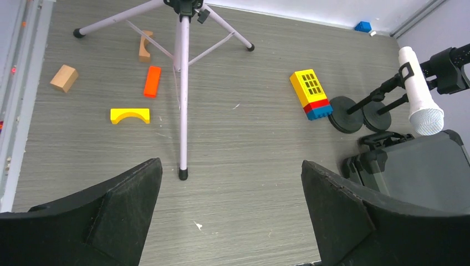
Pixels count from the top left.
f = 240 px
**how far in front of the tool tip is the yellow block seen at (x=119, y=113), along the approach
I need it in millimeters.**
266 mm.

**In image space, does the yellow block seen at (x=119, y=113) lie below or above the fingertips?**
Above.

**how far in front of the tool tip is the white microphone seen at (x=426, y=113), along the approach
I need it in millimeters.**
207 mm.

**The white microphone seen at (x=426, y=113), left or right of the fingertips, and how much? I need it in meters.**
Right 0.336 m.

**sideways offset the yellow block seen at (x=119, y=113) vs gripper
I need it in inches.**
Left 9.2 in.

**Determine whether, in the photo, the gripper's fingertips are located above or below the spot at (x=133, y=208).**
Above.

